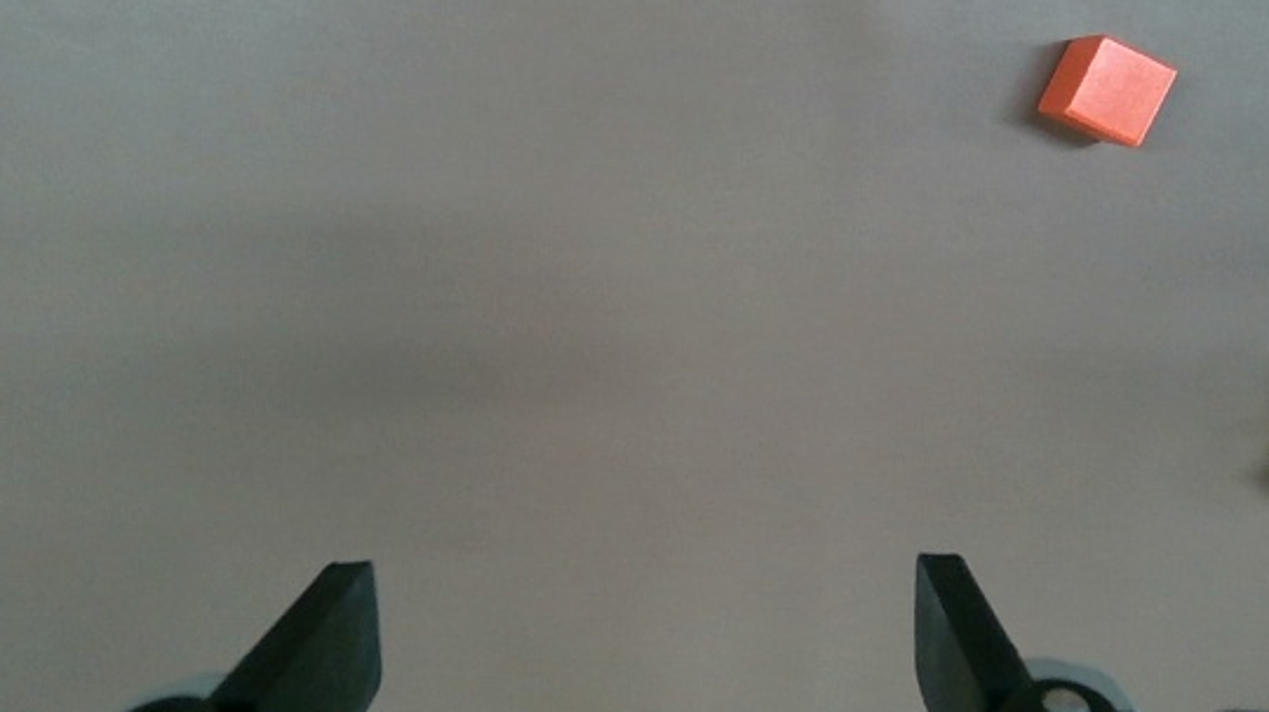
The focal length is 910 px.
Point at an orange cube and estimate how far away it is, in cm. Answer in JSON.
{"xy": [1108, 90], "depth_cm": 51.6}
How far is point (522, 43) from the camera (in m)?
0.55
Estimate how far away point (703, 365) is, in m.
0.59
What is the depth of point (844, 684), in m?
0.63
